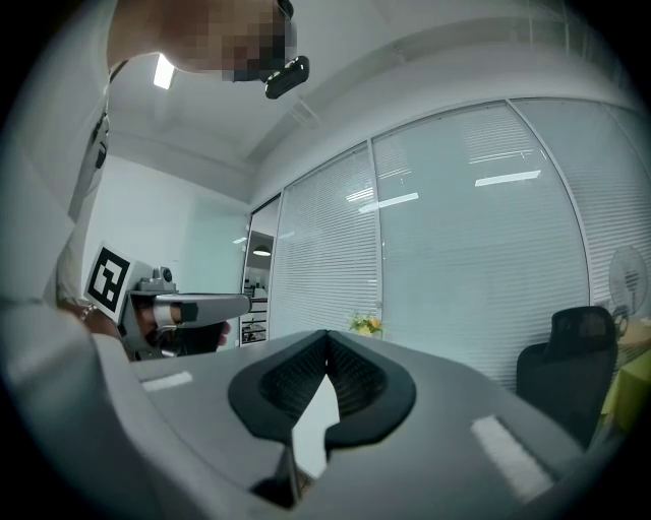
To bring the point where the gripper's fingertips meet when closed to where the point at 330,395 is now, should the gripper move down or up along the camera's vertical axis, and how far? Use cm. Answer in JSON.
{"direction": "down", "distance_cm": 53.4}

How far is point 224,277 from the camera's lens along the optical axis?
6.435 ft

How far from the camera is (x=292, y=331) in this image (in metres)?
1.165

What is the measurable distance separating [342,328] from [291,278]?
63.2 cm

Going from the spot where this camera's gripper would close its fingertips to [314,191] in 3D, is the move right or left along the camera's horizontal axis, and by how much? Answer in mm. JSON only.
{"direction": "left", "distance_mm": 100}

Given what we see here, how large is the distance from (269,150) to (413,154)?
2.557 m

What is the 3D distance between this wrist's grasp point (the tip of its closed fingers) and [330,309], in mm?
929

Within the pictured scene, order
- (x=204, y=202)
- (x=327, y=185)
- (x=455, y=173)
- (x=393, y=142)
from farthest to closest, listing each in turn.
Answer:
(x=204, y=202), (x=327, y=185), (x=393, y=142), (x=455, y=173)

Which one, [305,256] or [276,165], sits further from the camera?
[276,165]

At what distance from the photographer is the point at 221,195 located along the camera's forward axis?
203.0 centimetres

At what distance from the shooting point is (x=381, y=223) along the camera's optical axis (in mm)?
867

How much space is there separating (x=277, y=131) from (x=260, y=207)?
51.12 inches

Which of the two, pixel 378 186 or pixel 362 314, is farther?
pixel 378 186

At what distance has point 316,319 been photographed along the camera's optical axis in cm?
103.5

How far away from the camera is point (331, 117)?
1443mm

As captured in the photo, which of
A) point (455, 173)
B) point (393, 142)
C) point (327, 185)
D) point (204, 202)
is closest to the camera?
point (455, 173)

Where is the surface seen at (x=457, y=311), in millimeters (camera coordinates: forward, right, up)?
(528, 570, -240)

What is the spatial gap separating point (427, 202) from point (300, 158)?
1.507 meters

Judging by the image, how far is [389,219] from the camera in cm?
84.1

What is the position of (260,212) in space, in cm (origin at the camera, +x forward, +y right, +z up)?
(224.8, -102.2, 68.3)

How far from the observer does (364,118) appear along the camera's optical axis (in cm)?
110.2

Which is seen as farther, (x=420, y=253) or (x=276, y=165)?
(x=276, y=165)

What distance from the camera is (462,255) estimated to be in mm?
559

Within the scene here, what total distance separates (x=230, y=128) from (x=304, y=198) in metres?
2.017

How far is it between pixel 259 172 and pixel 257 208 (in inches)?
35.82

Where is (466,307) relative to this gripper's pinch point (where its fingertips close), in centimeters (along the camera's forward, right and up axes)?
(39.9, 60.8, -16.6)

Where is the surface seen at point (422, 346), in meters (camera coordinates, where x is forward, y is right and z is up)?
(0.588, 0.450, -0.424)
